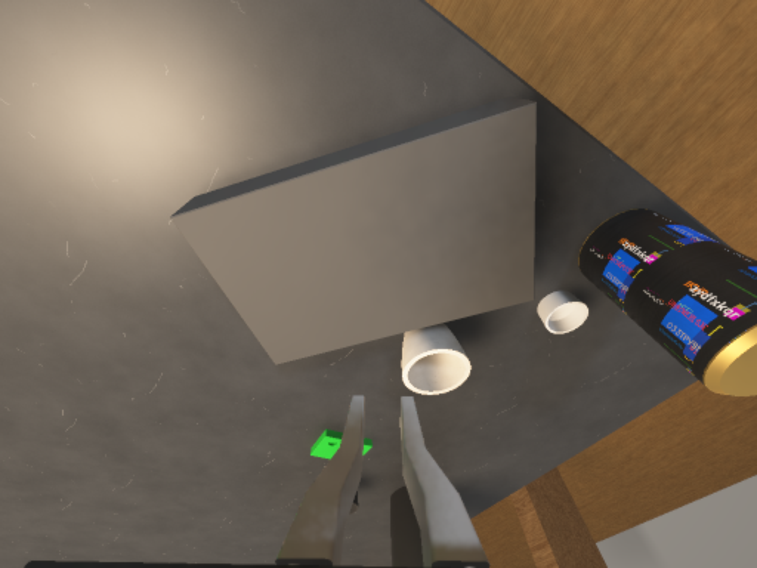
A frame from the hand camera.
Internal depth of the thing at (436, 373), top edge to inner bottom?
0.048 m

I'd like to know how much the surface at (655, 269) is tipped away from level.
90 degrees

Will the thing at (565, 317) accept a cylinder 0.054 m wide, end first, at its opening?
no

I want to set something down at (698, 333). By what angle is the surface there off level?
90 degrees

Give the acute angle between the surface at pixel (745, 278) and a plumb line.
0 degrees

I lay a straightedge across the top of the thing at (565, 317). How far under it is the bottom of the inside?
0.014 m

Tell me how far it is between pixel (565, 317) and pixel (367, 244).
0.210 m

